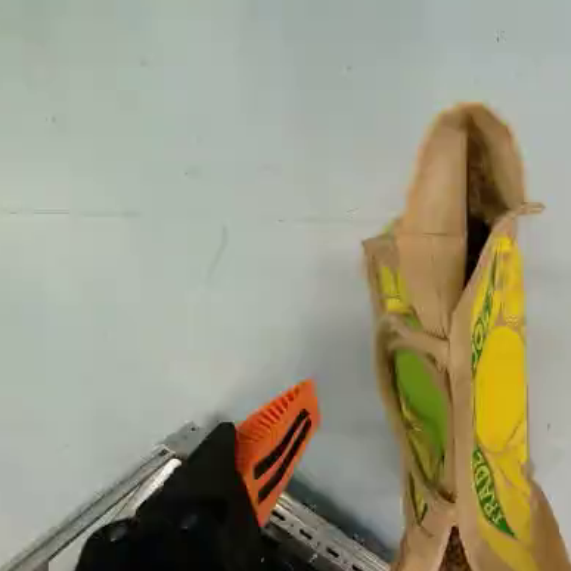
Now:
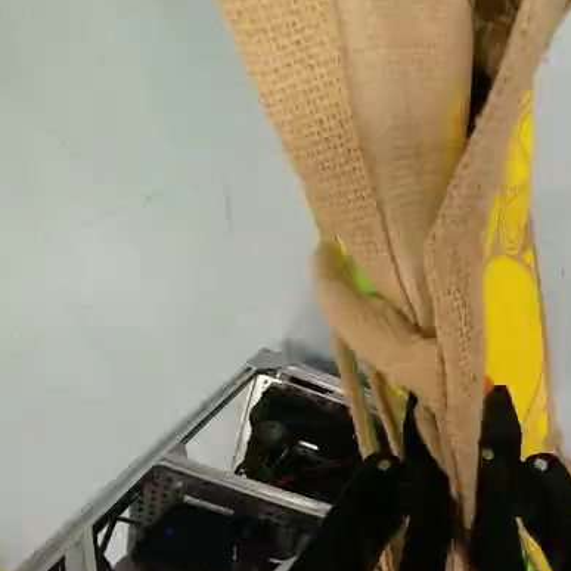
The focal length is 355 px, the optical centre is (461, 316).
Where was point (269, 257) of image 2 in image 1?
[241, 320]
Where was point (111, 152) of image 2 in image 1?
[104, 152]
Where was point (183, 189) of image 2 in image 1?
[173, 219]
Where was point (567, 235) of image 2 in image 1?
[562, 392]
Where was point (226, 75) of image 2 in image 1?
[276, 132]
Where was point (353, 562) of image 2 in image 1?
on the gripper
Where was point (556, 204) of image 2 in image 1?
[561, 361]
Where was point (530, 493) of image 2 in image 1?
on the gripper
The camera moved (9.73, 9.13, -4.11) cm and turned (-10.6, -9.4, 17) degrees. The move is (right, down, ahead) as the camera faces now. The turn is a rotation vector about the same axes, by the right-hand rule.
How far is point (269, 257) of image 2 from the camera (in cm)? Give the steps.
Match in image 1: (241, 320)
Lens distortion: small
Corrected for the turn = (241, 320) rotated by (10.6, 9.4, -17) degrees = (315, 308)
Disparity in y = 308 - 257 = 51 px
Pixels from centre = 308 - 316 = -8 px
Depth = (focal length * move down - pixels from centre * move ahead) / disparity = (355 * 9.13 - (-8) * (-4.11)) / 51 = (3241.15 - 32.88) / 51 = 3208.27 / 51 = 62.9 cm
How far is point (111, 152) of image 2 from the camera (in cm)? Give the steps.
Match in image 1: (104, 152)
Lens distortion: too large to triangulate
Depth by eye ≈ 56.3 cm
